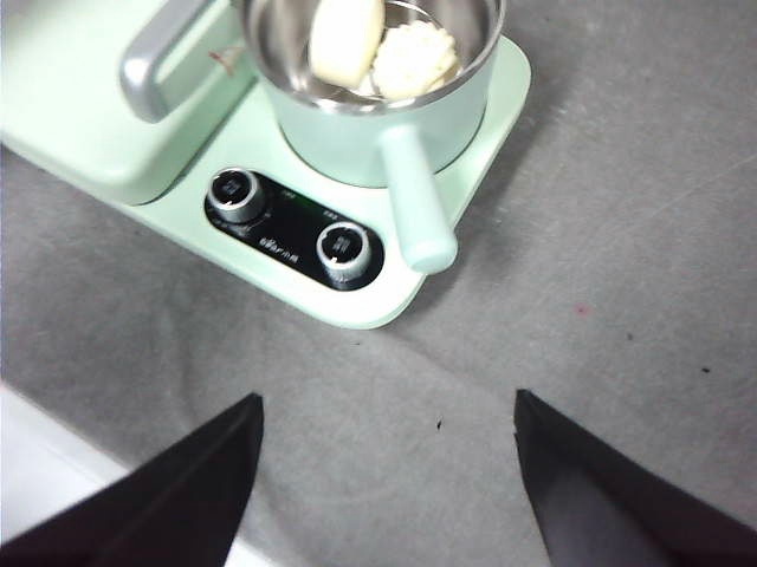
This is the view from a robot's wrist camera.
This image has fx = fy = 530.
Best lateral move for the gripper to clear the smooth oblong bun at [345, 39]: right.
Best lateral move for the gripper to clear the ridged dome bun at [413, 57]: left.
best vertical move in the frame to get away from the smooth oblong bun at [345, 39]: down
